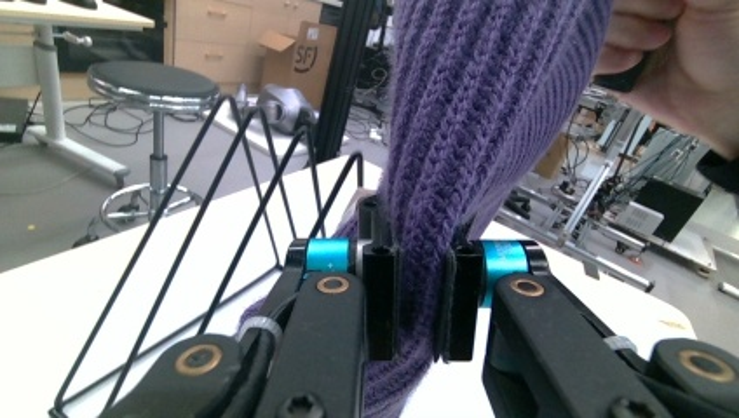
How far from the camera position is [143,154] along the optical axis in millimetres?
1746

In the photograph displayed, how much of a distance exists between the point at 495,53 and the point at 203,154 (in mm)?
2019

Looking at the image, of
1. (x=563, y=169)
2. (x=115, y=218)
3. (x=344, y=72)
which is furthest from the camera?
(x=563, y=169)

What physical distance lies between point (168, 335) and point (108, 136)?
6.313ft

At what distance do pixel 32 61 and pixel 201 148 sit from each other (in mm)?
710

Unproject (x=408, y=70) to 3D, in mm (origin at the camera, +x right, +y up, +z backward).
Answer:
(9, 31, -85)

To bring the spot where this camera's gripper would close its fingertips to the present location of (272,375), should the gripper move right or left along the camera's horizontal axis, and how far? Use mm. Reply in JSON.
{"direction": "left", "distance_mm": 23}

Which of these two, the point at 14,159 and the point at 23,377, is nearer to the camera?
the point at 23,377

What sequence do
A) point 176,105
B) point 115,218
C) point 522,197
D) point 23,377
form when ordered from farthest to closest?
point 522,197 → point 115,218 → point 176,105 → point 23,377

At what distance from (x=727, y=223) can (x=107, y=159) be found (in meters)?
3.879

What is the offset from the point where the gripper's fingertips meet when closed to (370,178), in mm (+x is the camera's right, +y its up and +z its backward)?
(-8, 60, -548)

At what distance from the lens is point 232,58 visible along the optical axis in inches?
105.94

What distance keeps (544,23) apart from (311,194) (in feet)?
1.512

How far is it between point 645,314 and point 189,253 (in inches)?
22.09

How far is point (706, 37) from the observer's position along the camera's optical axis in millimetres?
207

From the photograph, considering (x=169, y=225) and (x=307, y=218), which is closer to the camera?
(x=169, y=225)

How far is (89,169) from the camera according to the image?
152.2 centimetres

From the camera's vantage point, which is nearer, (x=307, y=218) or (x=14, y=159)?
(x=307, y=218)

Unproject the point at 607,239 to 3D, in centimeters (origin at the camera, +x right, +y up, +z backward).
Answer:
(146.1, -19.0, -230.9)

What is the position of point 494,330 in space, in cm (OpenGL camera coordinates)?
(2.5, -2.4, -7.5)

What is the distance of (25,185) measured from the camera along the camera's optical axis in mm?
1340

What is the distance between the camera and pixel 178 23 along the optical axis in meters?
2.279

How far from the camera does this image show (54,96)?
144.4 centimetres

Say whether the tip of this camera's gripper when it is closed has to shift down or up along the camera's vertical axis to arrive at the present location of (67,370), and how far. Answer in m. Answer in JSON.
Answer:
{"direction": "down", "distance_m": 0.092}

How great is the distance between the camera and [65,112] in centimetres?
188.7

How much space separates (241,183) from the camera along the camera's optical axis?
1729 millimetres

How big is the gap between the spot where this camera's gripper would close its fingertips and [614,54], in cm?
20.8
